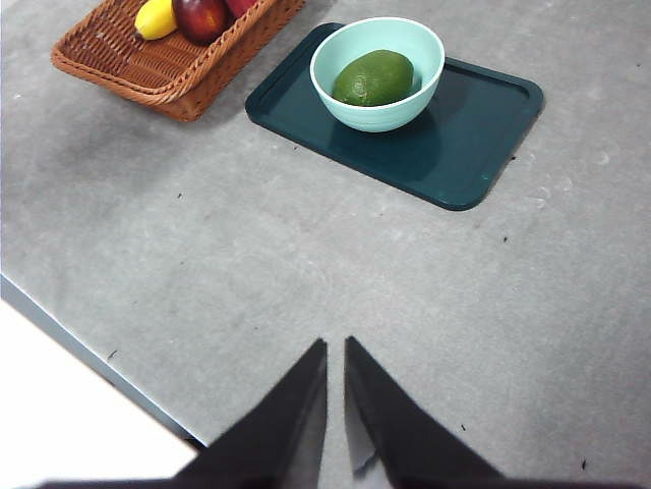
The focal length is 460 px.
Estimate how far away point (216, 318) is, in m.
0.372
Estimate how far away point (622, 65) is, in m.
0.445
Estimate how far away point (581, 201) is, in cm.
37.9
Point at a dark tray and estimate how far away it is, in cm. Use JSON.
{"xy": [478, 143], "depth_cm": 41.9}
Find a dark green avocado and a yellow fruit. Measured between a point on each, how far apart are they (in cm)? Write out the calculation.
Dark green avocado: at (374, 77), depth ≈ 40.8 cm
Yellow fruit: at (155, 17), depth ≈ 52.1 cm
Offset in the image plane ≈ 26.2 cm
Depth offset = 52.1 - 40.8 = 11.3 cm
Total distance = √(offset in the image plane² + depth offset²) = √(26.2² + 11.3²) = 28.5 cm
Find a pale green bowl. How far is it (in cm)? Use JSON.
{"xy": [422, 63], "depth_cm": 42.8}
